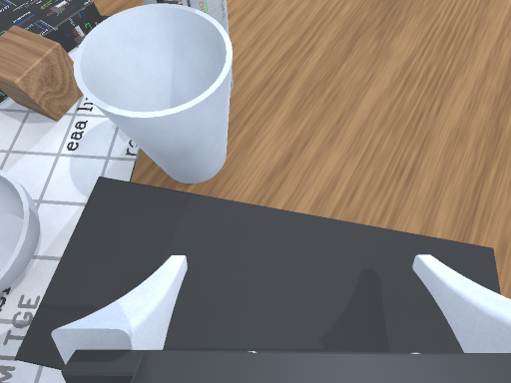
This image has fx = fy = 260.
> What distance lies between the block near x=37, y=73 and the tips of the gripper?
Approx. 232 mm.
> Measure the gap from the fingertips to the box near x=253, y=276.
Approx. 27 mm.
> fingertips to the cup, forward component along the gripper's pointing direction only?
Approx. 106 mm.
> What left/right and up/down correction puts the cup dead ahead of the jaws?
Left: 84 mm and up: 68 mm.
